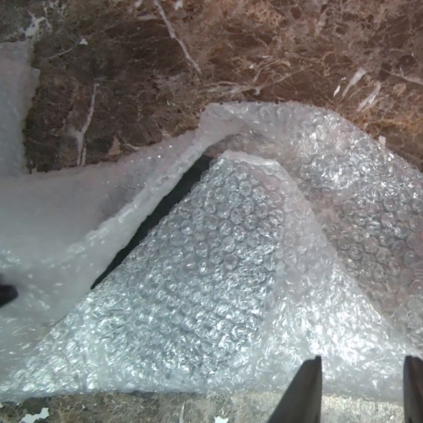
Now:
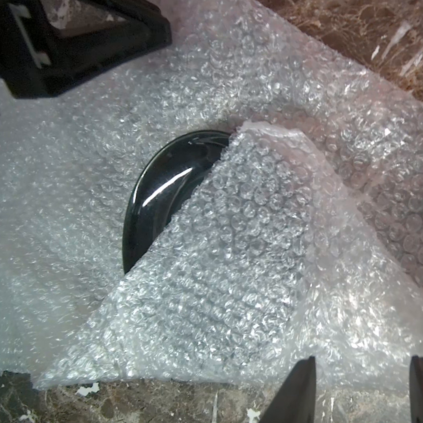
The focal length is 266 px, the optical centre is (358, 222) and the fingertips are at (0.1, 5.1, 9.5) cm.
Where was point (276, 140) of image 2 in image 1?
[254, 167]
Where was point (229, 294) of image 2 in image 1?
[200, 306]
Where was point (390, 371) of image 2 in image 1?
[345, 374]
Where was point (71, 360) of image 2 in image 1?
[28, 372]
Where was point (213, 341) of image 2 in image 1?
[182, 350]
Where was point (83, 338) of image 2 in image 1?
[44, 349]
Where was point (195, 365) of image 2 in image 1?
[162, 374]
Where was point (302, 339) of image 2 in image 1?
[269, 347]
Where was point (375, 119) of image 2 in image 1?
[340, 154]
